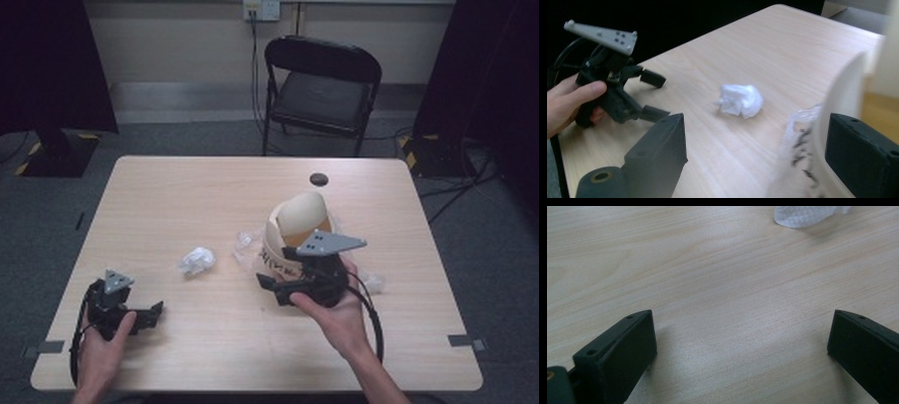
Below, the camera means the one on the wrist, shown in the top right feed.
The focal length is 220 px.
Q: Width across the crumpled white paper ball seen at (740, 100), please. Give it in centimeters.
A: 4.2
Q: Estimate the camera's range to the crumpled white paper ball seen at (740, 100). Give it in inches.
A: 12.2
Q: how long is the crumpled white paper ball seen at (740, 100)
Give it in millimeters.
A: 61
